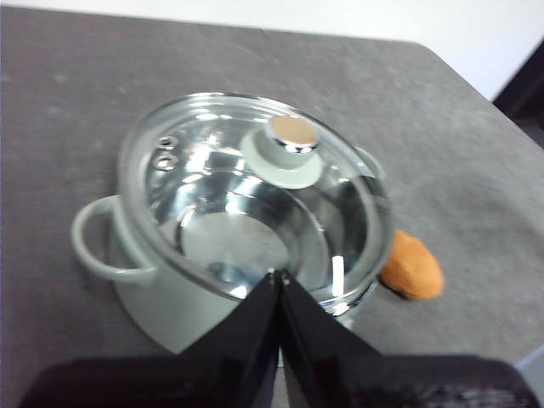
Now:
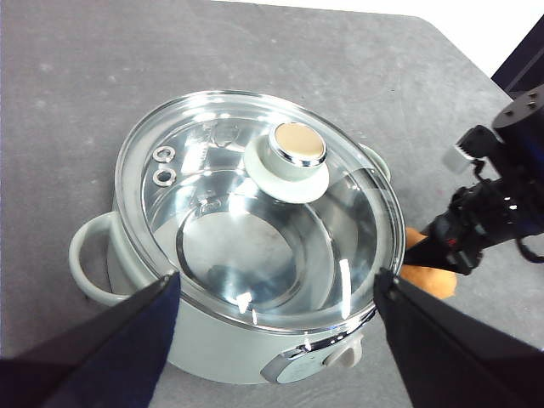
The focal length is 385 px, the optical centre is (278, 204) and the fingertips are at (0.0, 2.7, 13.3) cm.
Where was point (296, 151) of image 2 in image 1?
[290, 140]
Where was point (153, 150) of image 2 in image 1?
[157, 142]
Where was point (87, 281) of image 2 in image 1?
[89, 256]
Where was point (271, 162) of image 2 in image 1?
[267, 152]
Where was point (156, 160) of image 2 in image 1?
[160, 151]
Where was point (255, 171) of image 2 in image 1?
[252, 161]
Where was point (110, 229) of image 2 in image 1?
[113, 211]
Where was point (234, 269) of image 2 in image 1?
[230, 261]
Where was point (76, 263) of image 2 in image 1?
[79, 240]
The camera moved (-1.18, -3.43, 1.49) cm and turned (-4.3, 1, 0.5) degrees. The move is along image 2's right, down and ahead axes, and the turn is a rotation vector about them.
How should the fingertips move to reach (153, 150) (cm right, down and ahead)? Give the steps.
Same point in image 1: (157, 142)
Lens distortion: small
With the camera's turn undone = (157, 142) rotated by (4.3, -1, -0.5) degrees = (147, 113)
Parallax in y = 113 - 150 = -37 px
Pixels from centre = 113 - 204 = -91 px
Depth = (focal length * move down - pixels from centre * move ahead) / parallax = (385 * (-3.43) - (-91) * 1.49) / (-37) = (-1320.55 - (-135.59)) / (-37) = -1184.96 / (-37) = 32.0 cm
Right of the camera = (x - centre x) * depth / focal length = (153 - 278) * 32.0 / 385 = -10.4 cm
Down from the camera = (y - centre y) * depth / focal length = (150 - 204) * 32.0 / 385 = -4.5 cm
Offset = (right, down, depth) - fingertips = (-10.4, -4.5, 32.0) - (0.0, 2.7, 13.3) = (-10.4, -7.2, 18.7) cm
Would the fingertips close on that exact spot? no
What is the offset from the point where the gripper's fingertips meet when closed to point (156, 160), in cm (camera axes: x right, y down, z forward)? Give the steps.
Same point in image 1: (160, 151)
Lens distortion: small
With the camera's turn undone = (160, 151) rotated by (4.3, -1, -0.5) degrees = (150, 122)
Parallax in y = 122 - 160 = -38 px
Pixels from centre = 122 - 204 = -82 px
Depth = (focal length * move down - pixels from centre * move ahead) / parallax = (385 * (-3.43) - (-82) * 1.49) / (-38) = (-1320.55 - (-122.18)) / (-38) = -1198.37 / (-38) = 31.5 cm
Right of the camera = (x - centre x) * depth / focal length = (156 - 278) * 31.5 / 385 = -10.0 cm
Down from the camera = (y - centre y) * depth / focal length = (160 - 204) * 31.5 / 385 = -3.6 cm
Offset = (right, down, depth) - fingertips = (-10.0, -3.6, 31.5) - (0.0, 2.7, 13.3) = (-10.0, -6.3, 18.2) cm
Would the fingertips close on that exact spot? no
